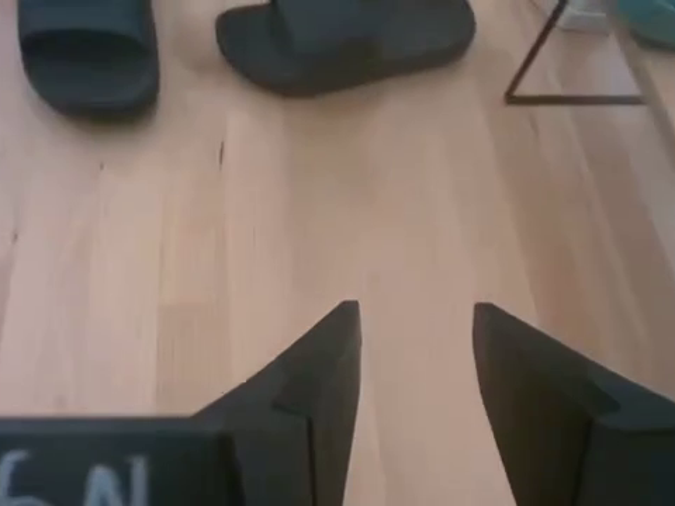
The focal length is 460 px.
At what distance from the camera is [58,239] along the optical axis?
0.343m

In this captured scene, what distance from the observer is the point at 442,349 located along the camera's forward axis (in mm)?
334

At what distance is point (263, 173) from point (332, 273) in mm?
100

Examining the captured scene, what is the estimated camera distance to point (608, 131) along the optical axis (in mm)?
430

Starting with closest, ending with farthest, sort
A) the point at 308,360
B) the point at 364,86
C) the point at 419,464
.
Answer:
the point at 308,360
the point at 419,464
the point at 364,86

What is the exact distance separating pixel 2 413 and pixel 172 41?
0.314m

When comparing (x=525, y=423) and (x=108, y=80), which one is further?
(x=108, y=80)

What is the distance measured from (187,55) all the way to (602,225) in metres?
0.396

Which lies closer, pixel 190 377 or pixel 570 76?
pixel 190 377

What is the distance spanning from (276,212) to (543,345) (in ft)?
0.989

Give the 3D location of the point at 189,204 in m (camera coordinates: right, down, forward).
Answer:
(-0.112, -0.037, 0.362)

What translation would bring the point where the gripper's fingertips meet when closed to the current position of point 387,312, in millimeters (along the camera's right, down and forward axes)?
(17, 26, 235)

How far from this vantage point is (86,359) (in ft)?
1.033

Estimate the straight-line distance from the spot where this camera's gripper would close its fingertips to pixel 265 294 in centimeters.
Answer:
24.5

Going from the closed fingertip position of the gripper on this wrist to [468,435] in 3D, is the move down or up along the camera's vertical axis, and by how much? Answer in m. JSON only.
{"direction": "down", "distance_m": 0.108}

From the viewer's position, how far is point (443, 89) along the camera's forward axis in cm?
42.8

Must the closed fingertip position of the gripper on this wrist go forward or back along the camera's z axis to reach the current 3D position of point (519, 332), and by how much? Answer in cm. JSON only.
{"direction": "back", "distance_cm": 2.3}

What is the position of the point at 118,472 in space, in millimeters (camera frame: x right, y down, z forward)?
(-17, 18, 38)

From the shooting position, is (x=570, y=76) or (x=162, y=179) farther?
(x=570, y=76)

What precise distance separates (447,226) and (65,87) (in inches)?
12.10

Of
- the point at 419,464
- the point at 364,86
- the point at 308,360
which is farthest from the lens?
the point at 364,86

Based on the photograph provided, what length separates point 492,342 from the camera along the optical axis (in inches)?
3.51

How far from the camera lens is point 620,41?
285mm

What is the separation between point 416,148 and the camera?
40.0 cm

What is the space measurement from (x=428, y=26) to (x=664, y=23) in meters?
0.211

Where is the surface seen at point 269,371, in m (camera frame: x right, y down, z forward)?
(-0.010, 0.018, 0.070)

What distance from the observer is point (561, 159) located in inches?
16.17
